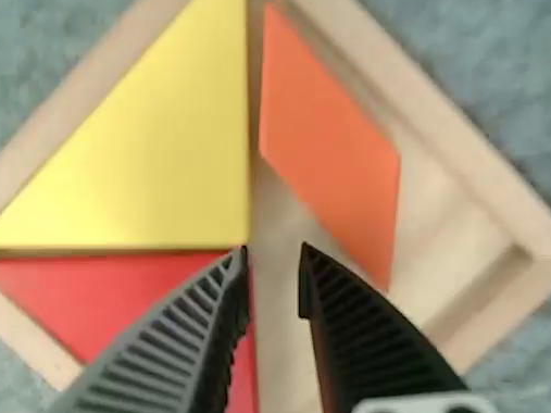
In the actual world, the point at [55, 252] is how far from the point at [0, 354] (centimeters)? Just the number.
3.3
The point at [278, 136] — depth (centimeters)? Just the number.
11.4
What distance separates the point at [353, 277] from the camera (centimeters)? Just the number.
10.8
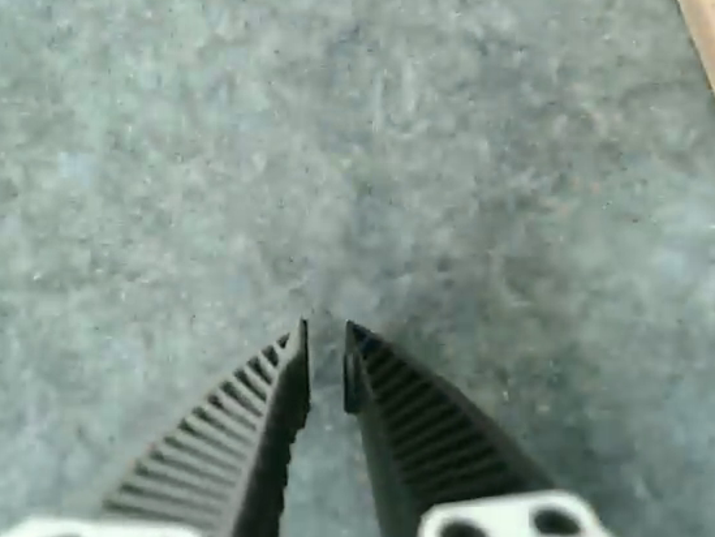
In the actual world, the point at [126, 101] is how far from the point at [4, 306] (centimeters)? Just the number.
5.9
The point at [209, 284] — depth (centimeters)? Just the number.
14.5
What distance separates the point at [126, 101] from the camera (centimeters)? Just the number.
15.2
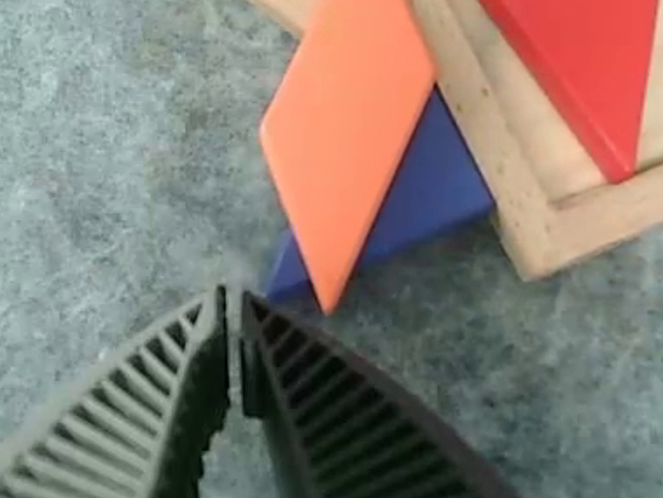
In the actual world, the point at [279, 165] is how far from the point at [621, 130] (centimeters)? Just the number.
6.1
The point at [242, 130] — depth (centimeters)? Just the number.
14.1
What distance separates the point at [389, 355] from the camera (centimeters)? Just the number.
14.0
